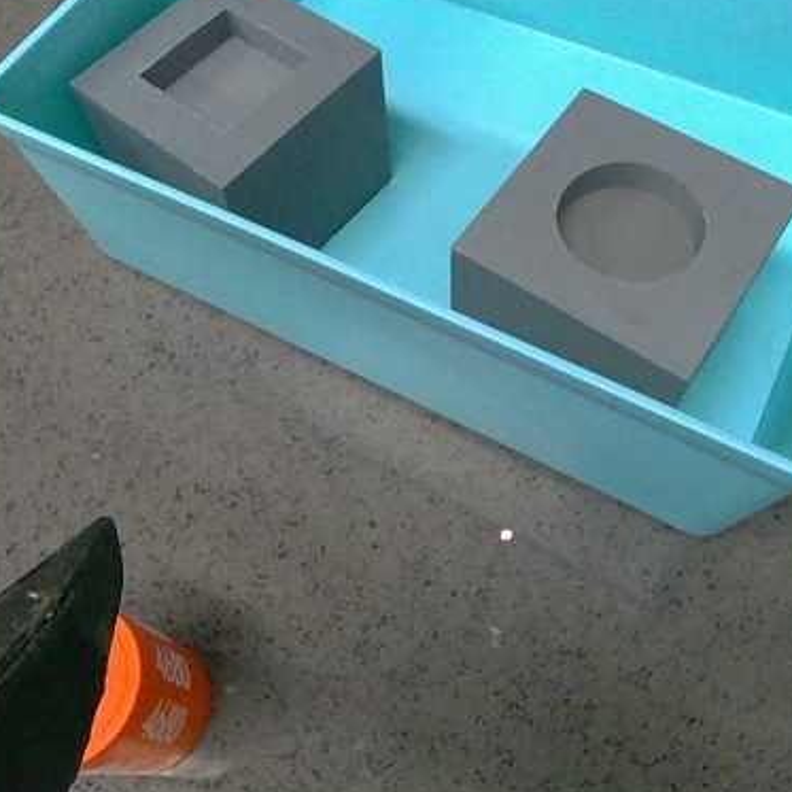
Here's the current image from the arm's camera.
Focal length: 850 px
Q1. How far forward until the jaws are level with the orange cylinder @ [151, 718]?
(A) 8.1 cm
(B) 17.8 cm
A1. A

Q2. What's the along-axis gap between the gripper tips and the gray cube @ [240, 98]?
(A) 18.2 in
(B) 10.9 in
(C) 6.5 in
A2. B

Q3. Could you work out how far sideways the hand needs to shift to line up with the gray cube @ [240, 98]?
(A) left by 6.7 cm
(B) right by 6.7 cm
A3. A

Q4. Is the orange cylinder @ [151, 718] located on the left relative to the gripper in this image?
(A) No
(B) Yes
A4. B

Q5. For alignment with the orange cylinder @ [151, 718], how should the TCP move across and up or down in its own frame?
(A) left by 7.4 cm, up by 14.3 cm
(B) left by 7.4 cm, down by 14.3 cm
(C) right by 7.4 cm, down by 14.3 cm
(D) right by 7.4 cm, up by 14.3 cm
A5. B

